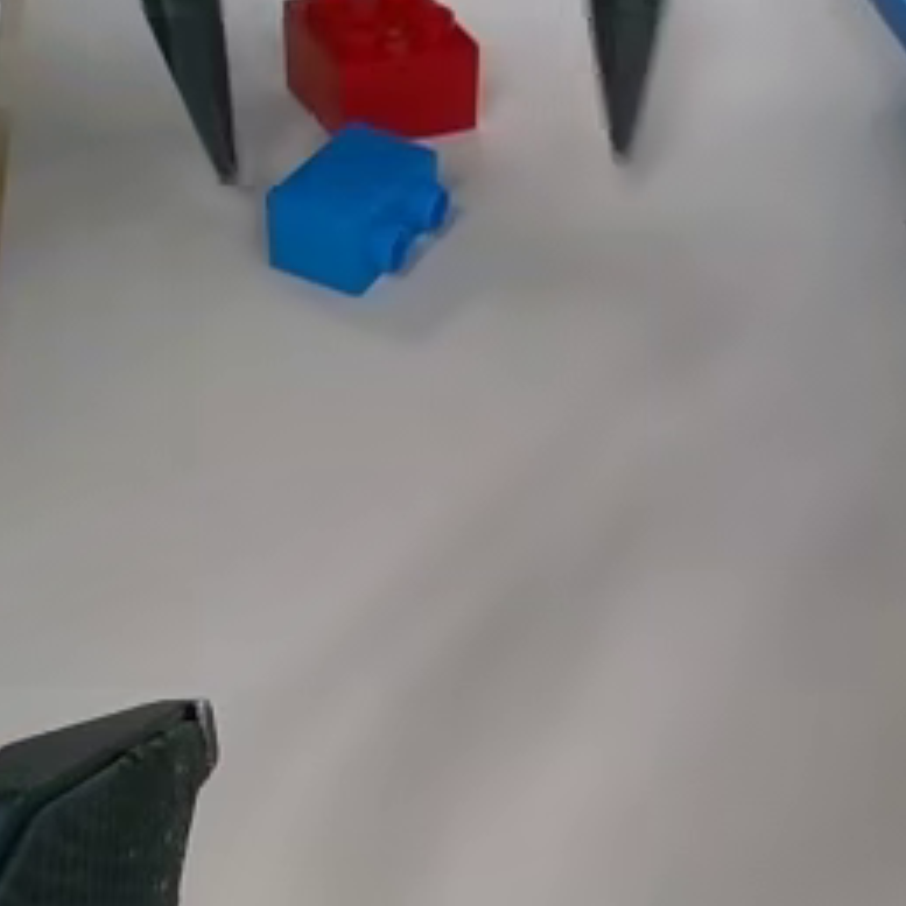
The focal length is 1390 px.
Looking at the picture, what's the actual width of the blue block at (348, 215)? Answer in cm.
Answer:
2.5 cm
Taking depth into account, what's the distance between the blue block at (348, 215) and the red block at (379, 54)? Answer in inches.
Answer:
1.9 in
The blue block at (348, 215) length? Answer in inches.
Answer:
1.4 in
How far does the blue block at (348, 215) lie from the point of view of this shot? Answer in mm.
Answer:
250 mm
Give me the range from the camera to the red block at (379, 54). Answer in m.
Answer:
0.276 m
